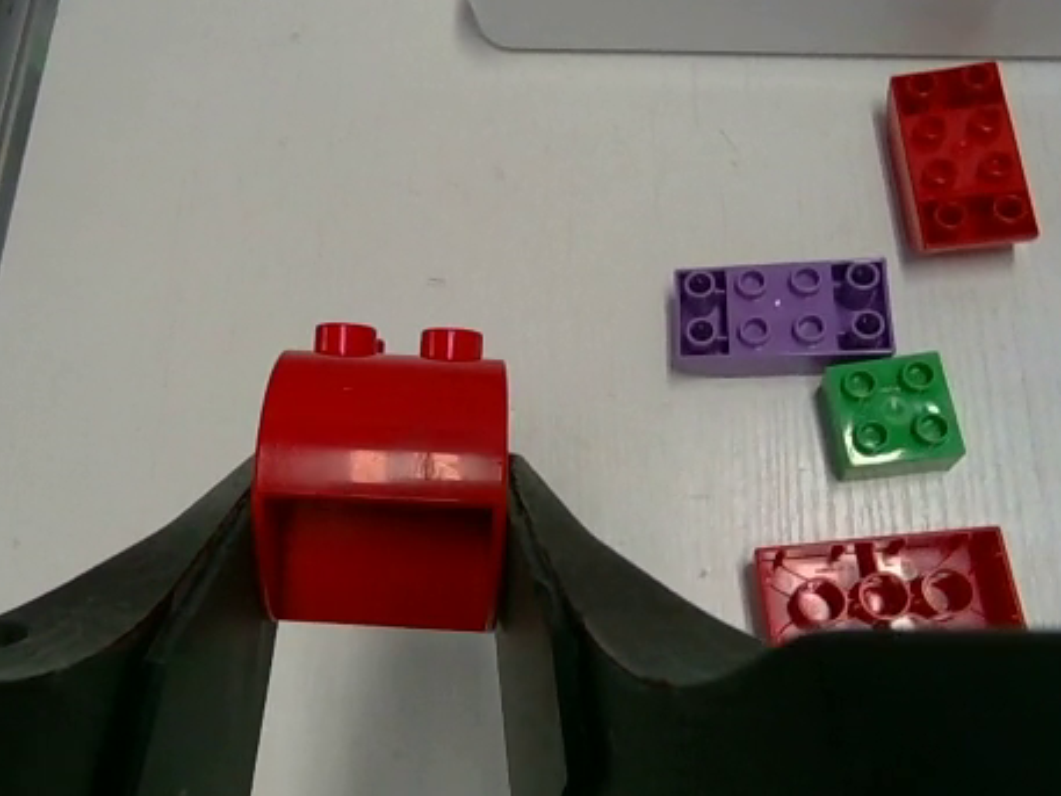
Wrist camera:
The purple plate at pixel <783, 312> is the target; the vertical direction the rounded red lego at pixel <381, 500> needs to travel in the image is up.
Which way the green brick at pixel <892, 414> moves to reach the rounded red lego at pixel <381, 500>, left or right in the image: left.
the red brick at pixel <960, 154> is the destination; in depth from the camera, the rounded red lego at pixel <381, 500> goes farther
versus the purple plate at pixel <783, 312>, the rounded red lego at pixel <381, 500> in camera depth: closer
